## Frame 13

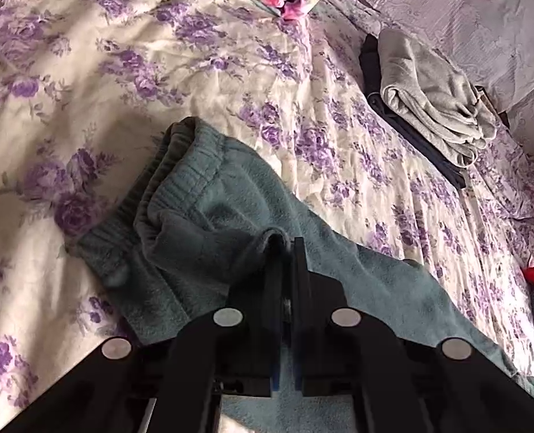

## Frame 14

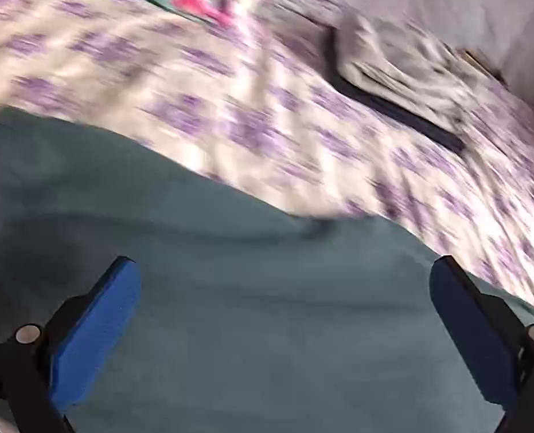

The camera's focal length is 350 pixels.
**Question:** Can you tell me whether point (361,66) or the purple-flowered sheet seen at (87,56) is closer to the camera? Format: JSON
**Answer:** {"result": "purple-flowered sheet seen at (87,56)"}

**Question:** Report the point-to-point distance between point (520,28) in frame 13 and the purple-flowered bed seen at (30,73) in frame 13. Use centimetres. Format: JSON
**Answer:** {"result_cm": 95.3}

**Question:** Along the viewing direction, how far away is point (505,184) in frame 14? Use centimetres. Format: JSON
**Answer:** {"result_cm": 52.0}

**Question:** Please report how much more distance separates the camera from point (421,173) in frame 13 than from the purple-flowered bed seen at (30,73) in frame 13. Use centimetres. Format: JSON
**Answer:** {"result_cm": 32.7}

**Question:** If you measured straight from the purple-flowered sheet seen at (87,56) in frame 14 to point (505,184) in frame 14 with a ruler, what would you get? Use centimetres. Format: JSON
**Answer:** {"result_cm": 64.0}

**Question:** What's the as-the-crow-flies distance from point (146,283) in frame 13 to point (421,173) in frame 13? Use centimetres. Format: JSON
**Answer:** {"result_cm": 43.9}

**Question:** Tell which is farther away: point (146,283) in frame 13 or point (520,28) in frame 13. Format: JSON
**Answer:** {"result": "point (520,28) in frame 13"}

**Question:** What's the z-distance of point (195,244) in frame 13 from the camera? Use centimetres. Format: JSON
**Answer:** {"result_cm": 12.7}

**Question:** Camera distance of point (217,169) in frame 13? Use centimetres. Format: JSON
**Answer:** {"result_cm": 16.9}

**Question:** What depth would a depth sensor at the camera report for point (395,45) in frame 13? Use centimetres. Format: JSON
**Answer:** {"result_cm": 49.8}

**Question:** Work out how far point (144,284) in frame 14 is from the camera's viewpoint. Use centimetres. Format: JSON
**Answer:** {"result_cm": 14.1}

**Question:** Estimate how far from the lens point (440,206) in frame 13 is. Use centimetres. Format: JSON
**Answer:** {"result_cm": 44.6}

